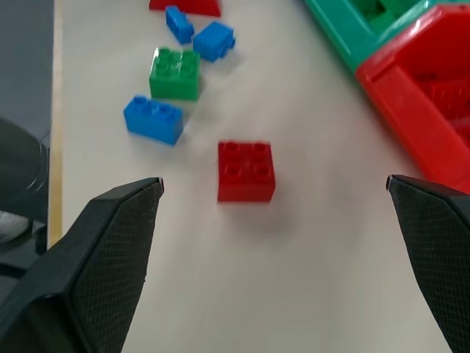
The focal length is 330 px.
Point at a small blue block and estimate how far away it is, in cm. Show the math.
Position in the image: (156, 120)
Opposite edges: (124, 109), (183, 128)
Apparent span = √((183 − 124)² + (128 − 109)²) = 62 px
Actual span ≈ 3.7 cm
Depth = focal length × actual span ÷ apparent span = 330 × 3.7 ÷ 62 = 19.7 cm
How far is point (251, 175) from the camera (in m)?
0.186
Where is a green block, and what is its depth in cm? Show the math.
Position in the image: (175, 73)
Opposite edges: (173, 99), (175, 51)
Apparent span = √((175 − 173)² + (99 − 51)²) = 48 px
Actual span ≈ 3.5 cm
Depth = focal length × actual span ÷ apparent span = 330 × 3.5 ÷ 48 = 24.1 cm
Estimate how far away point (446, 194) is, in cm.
7.7
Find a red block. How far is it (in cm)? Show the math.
Position in the image: (247, 180)
Opposite edges: (246, 143), (246, 201)
Apparent span = 201 − 143 = 58 px
Actual span ≈ 3.5 cm
Depth = focal length × actual span ÷ apparent span = 330 × 3.5 ÷ 58 = 19.9 cm
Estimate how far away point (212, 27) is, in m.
0.268
